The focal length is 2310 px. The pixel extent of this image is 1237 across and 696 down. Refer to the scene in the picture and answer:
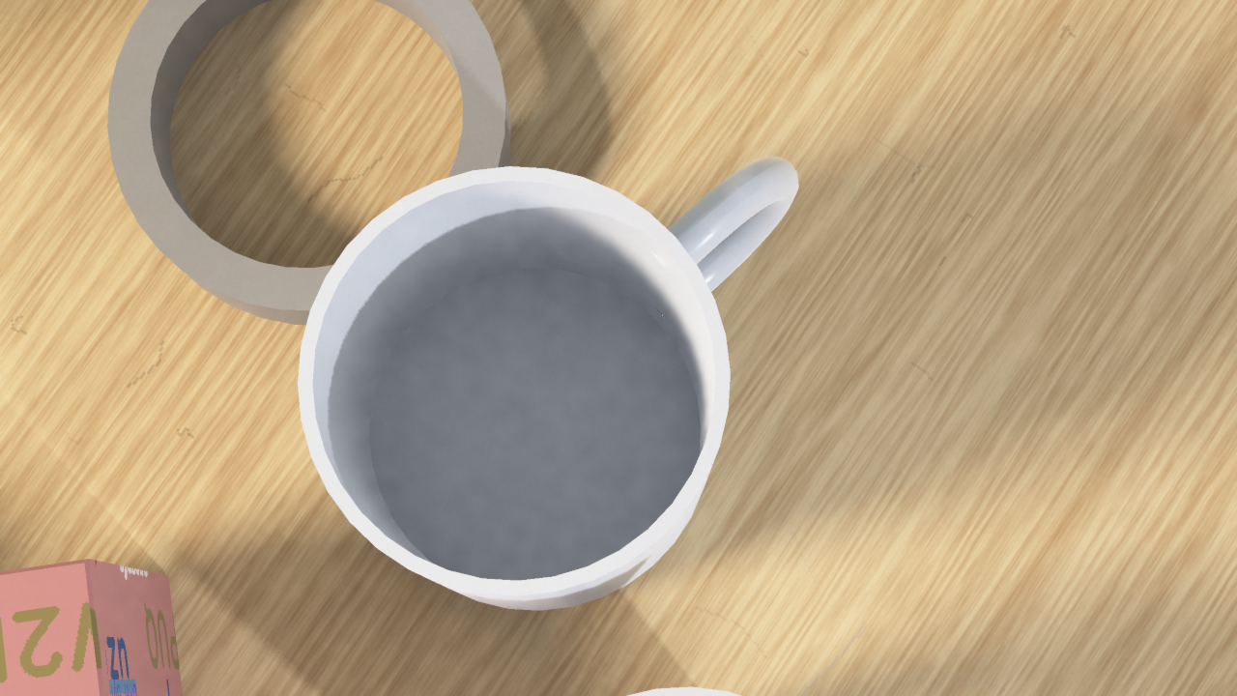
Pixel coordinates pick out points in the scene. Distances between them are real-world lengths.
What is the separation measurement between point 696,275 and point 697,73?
0.419 ft

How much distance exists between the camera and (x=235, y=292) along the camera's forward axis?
55.4cm

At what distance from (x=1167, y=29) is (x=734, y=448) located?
0.15m

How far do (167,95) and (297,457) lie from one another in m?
0.10

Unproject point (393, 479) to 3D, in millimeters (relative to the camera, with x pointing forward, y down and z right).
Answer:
(567, 32, -55)

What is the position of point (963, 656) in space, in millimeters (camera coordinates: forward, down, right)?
(565, 75, 84)

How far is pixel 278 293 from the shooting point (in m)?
0.55

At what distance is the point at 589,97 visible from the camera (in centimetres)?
58.5

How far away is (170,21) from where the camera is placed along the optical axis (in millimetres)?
563

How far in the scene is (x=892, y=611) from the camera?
1.858 feet

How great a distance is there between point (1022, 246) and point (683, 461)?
0.10 m

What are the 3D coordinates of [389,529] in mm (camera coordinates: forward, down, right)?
(520, 41, -51)

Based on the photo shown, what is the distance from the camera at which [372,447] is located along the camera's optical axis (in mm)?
569

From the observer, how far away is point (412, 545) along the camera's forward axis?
0.55m

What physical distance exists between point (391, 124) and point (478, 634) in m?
0.13

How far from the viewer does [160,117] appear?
0.57 metres

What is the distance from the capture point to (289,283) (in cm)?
55.4

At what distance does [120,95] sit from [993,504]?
9.29 inches
